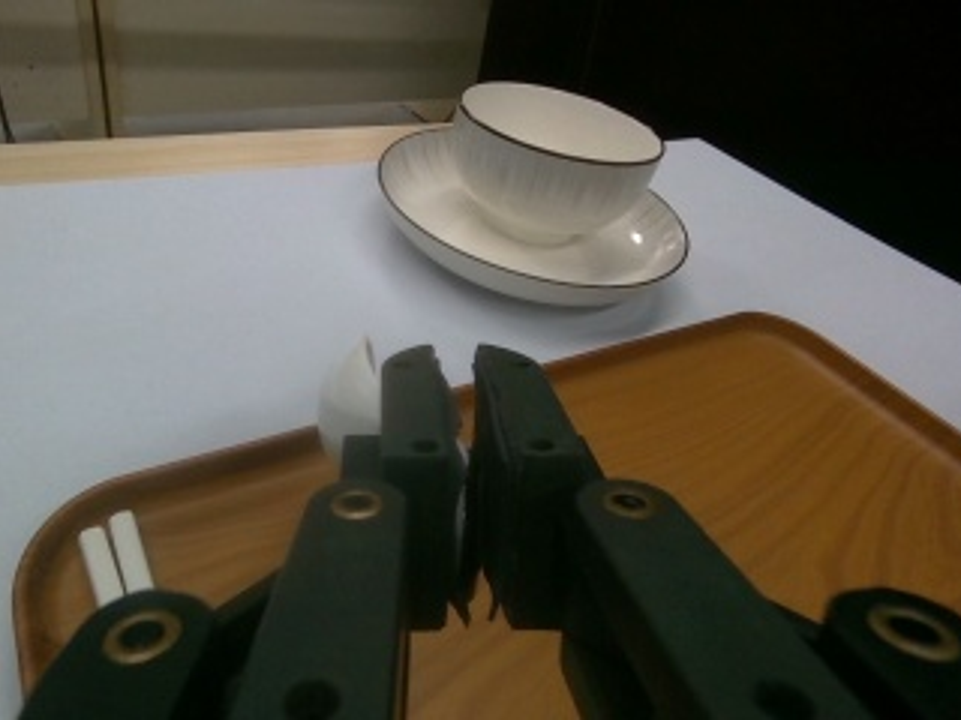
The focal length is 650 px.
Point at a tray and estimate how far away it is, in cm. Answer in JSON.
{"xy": [842, 490], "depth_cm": 27.0}
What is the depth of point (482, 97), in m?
0.374
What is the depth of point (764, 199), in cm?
51.2
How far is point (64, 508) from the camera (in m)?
0.192
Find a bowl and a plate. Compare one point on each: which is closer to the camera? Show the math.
Bowl: pixel (560, 157), depth ≈ 31.1 cm
Plate: pixel (418, 160), depth ≈ 40.7 cm
Comparison: 31.1 < 40.7
Closer to the camera: bowl
